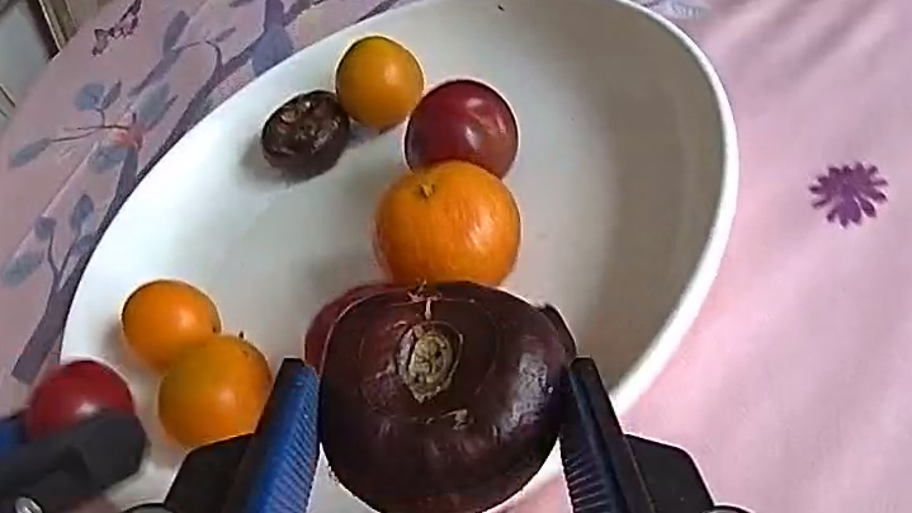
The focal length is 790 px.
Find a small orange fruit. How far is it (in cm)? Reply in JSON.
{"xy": [376, 71], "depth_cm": 32.2}
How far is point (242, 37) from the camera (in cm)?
48.2
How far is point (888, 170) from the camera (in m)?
0.222
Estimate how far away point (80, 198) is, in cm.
43.2
